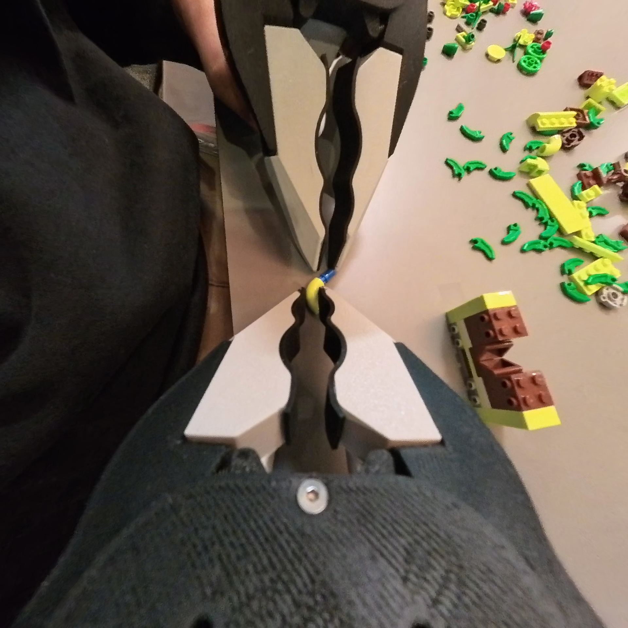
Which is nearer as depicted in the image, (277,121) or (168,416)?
(168,416)

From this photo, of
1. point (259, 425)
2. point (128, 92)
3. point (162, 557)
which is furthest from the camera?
point (128, 92)

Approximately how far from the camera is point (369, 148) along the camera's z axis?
0.424 ft

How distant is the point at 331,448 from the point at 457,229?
0.532 ft

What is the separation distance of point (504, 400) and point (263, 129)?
0.536ft

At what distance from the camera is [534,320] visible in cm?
16.7

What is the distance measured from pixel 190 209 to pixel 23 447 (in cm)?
11.5

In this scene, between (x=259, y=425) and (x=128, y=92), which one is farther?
(x=128, y=92)

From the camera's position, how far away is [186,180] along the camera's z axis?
0.136 m

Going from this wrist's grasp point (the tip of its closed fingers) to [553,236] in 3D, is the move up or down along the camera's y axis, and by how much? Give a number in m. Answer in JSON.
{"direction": "up", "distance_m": 0.039}

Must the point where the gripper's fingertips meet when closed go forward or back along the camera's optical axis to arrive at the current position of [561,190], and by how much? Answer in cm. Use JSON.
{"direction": "forward", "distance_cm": 4.5}

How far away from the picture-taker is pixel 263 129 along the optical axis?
0.106 metres

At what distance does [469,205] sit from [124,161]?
207mm

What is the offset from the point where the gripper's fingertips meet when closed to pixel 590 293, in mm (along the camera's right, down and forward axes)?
(181, 1, 19)

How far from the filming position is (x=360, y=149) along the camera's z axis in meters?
0.127

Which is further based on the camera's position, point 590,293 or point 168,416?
point 590,293

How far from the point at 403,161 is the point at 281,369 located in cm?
18.5

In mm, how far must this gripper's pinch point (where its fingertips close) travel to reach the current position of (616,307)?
197

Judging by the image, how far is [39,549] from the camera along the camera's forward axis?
108 mm

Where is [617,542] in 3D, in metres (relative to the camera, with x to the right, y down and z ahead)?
(0.156, 0.118, 0.136)

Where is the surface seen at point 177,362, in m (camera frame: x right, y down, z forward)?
(-0.071, 0.025, 0.137)

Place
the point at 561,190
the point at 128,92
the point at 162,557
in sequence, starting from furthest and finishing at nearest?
the point at 561,190
the point at 128,92
the point at 162,557

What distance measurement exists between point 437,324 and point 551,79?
25.9 centimetres

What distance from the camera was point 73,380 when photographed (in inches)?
3.61

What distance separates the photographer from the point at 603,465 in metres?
0.146

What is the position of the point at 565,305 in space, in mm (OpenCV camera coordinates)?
(164, -5, 172)

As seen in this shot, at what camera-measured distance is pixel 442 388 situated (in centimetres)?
7.7
